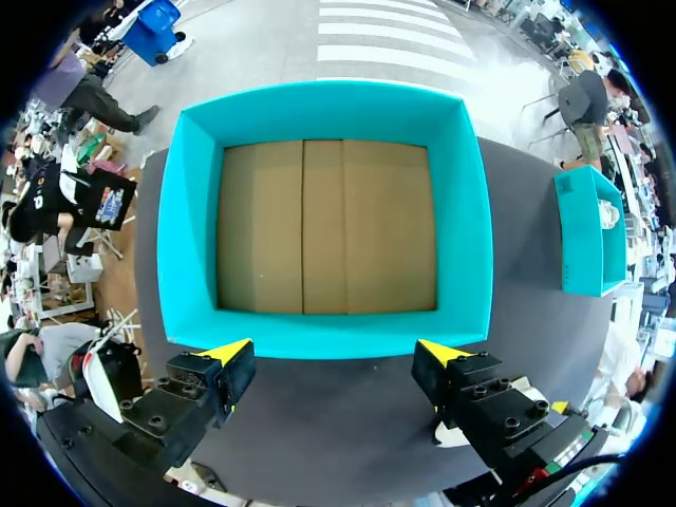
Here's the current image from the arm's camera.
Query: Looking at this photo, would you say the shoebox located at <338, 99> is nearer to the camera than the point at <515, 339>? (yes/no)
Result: yes
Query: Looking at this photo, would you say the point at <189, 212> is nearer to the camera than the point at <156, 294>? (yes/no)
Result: yes
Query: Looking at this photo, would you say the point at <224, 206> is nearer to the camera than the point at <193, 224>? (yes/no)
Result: no
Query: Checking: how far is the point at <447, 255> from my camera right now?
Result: 11.8 inches
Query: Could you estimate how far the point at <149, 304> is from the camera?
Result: 13.2 inches
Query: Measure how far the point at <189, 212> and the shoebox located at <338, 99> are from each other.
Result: 9.7 inches
